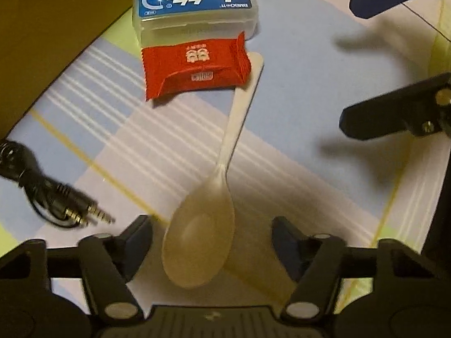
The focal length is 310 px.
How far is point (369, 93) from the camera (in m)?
0.200
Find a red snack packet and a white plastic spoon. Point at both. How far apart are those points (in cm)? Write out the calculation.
Red snack packet: pixel (198, 65), depth ~ 17.1 cm
White plastic spoon: pixel (200, 231), depth ~ 15.9 cm
Offset across the image ~ 9.1 cm
Depth offset = 17.1 - 15.9 = 1.2 cm
Straight-line distance = sqrt(offset across the image**2 + depth offset**2) = sqrt(9.1**2 + 1.2**2) = 9.2 cm
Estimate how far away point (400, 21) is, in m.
0.232
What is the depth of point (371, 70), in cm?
20.7
